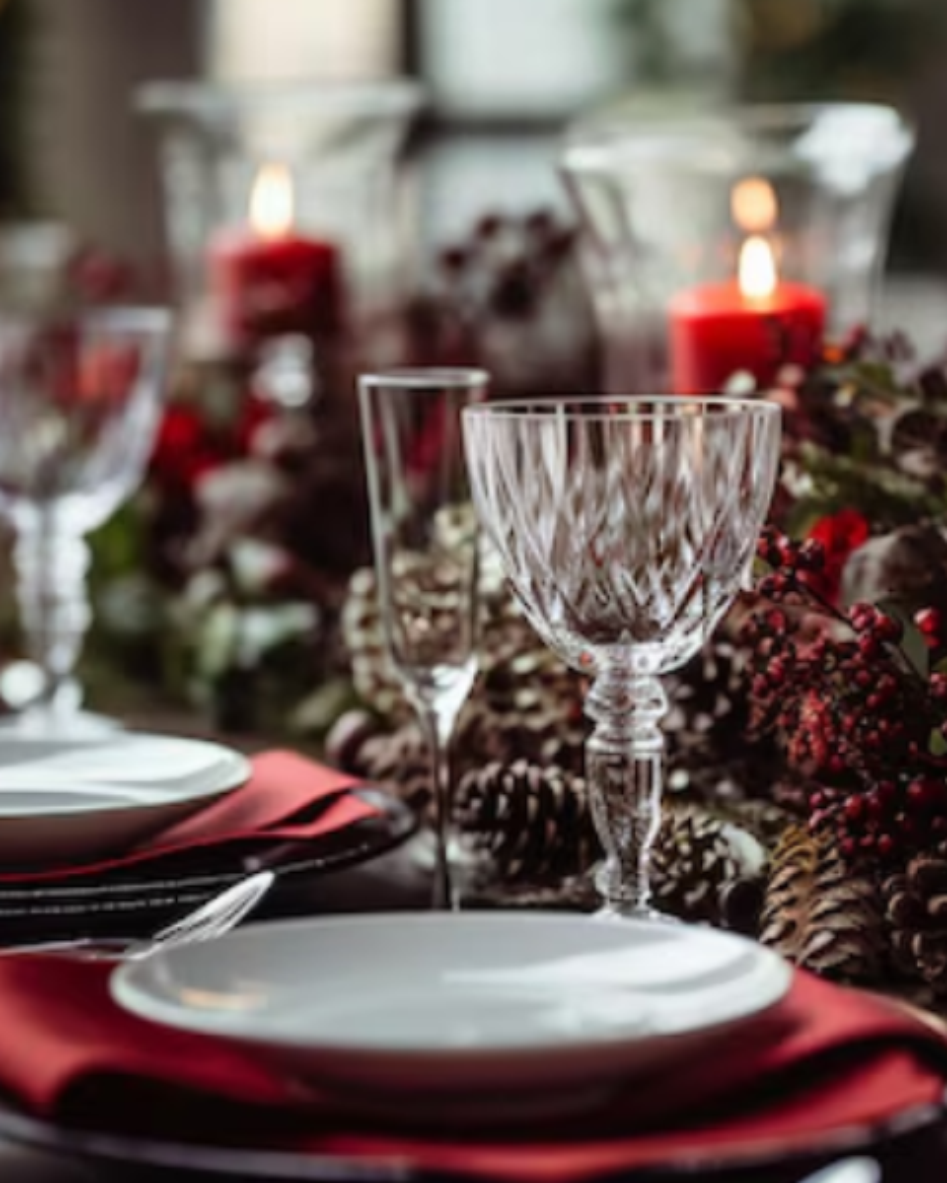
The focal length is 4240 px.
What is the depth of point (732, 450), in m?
1.43
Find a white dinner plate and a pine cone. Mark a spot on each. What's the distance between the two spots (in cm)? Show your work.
White dinner plate: pixel (462, 1002), depth ~ 127.8 cm
Pine cone: pixel (823, 911), depth ~ 145.1 cm
Offset across the image ~ 12.4 cm
Depth offset = 145.1 - 127.8 = 17.3 cm
Straight-line distance = sqrt(offset across the image**2 + depth offset**2) = sqrt(12.4**2 + 17.3**2) = 21.3 cm
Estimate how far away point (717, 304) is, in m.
2.00
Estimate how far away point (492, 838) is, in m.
1.62
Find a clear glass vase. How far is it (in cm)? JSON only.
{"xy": [732, 235], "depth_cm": 204.3}
